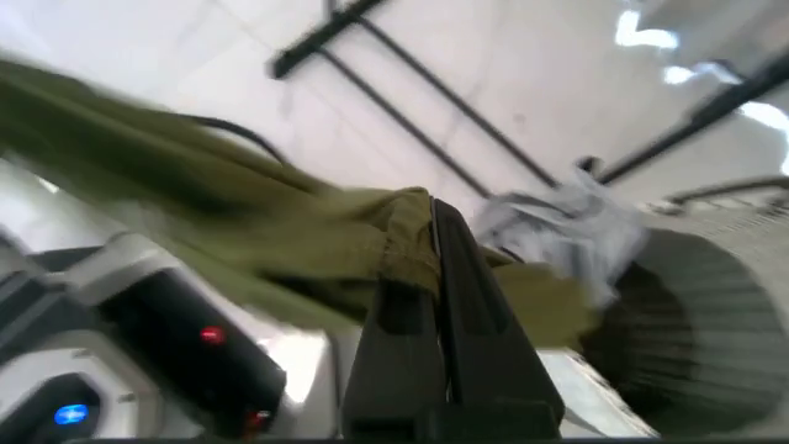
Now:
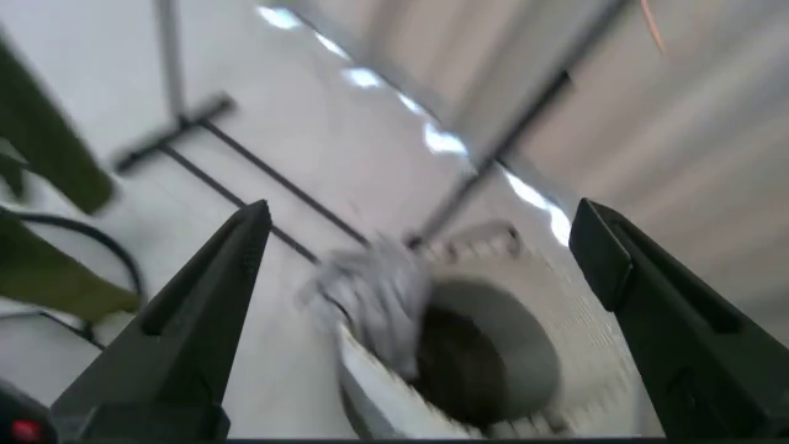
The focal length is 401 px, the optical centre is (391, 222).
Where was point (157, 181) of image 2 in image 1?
[312, 85]
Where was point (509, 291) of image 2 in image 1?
[736, 253]
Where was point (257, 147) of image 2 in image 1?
[412, 44]
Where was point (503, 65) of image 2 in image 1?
out of view
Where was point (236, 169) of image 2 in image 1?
[389, 71]
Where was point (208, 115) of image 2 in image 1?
[362, 8]
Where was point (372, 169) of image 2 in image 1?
[545, 72]
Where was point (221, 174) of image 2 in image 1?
[374, 77]
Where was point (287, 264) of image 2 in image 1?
[441, 182]
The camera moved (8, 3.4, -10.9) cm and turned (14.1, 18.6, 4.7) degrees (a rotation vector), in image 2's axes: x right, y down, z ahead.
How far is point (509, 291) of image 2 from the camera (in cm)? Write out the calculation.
In image 1: (736, 253)
Lens distortion: too large to triangulate
Estimated depth ≈ 83.4 cm
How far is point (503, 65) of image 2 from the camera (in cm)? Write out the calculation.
In image 1: out of view, so can't triangulate
Estimated depth ≈ 124.0 cm
